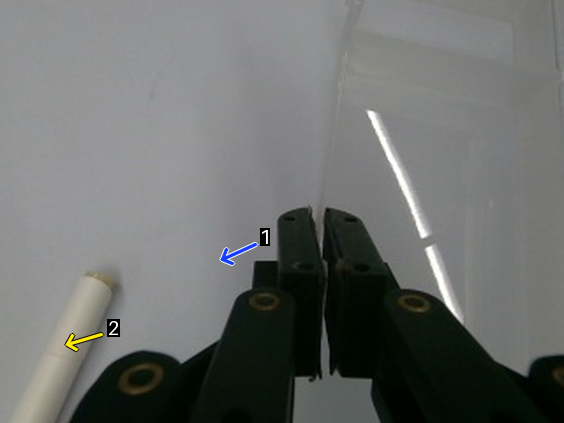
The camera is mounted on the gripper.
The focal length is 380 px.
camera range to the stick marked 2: 13 cm
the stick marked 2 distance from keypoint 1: 6 cm
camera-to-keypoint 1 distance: 15 cm
